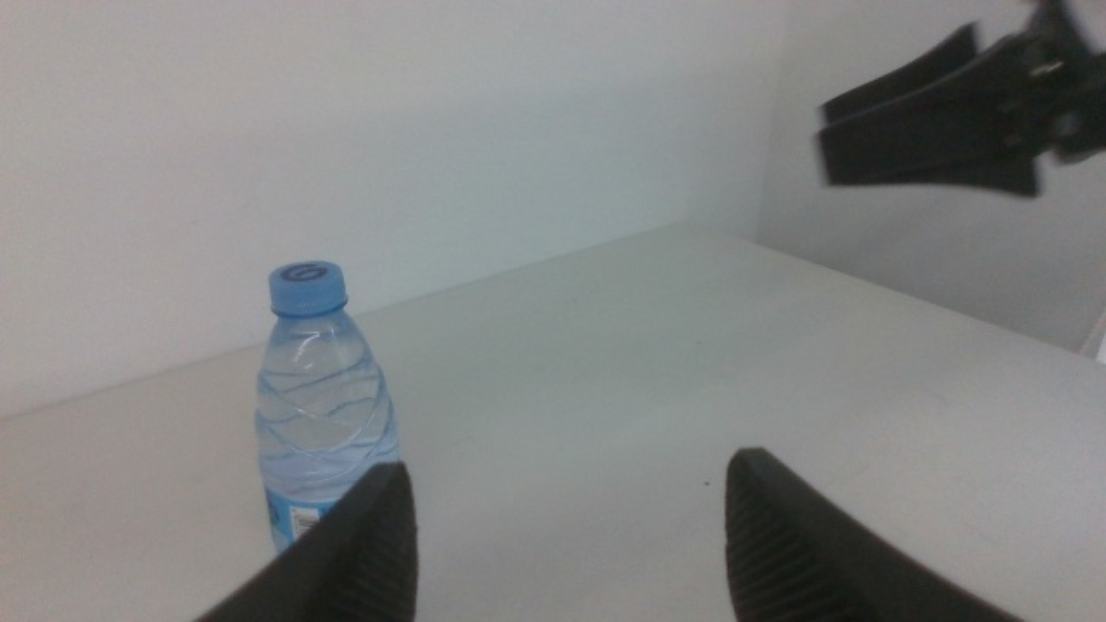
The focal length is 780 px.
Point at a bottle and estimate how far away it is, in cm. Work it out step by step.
Position in the image: (324, 420)
Edges: (257, 413), (386, 389)
Size in pixels = √((386 − 257)² + (413 − 389)²) = 131 px
Real size ≈ 5.9 cm
Depth = focal length × real size ÷ size in pixels = 780 × 5.9 ÷ 131 = 35.1 cm
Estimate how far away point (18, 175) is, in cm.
49.3
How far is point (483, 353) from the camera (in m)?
0.651
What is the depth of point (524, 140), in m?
0.737
